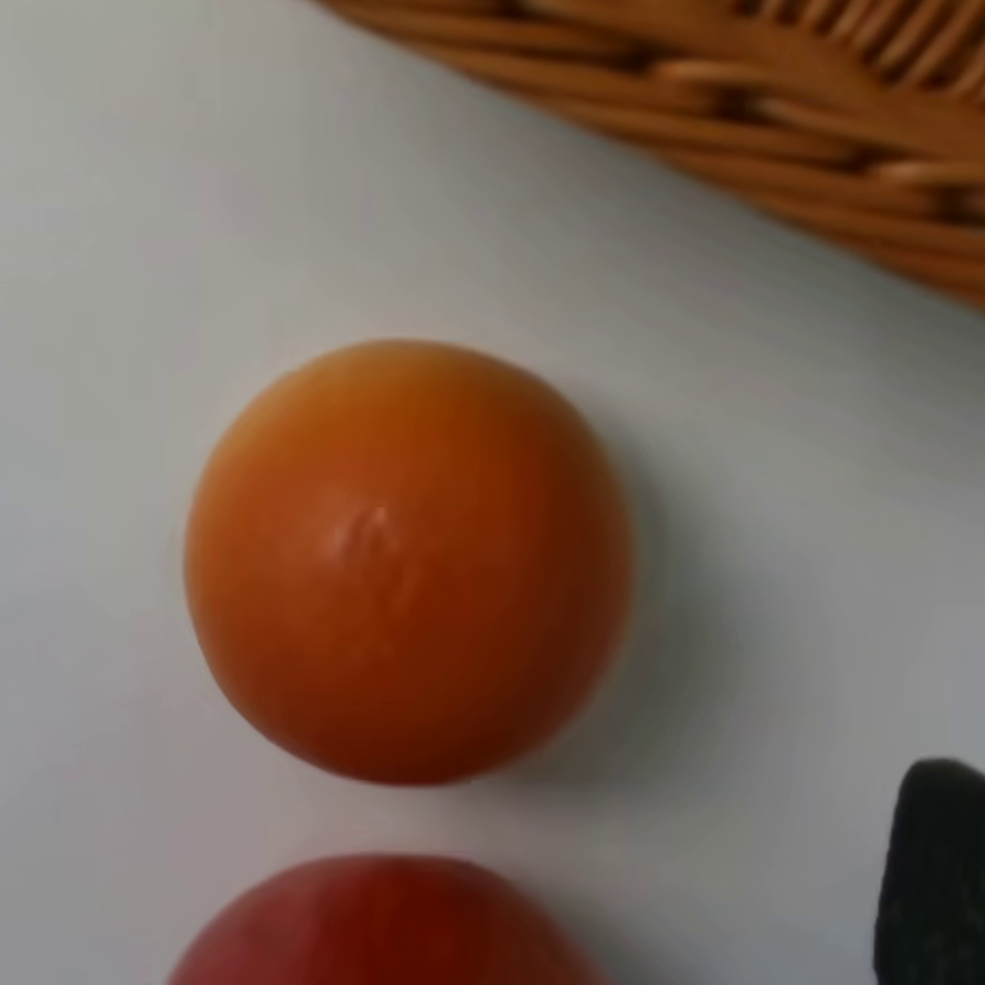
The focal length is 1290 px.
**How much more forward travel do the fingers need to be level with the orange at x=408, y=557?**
55 mm

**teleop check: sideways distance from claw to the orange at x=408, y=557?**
right: 8 mm

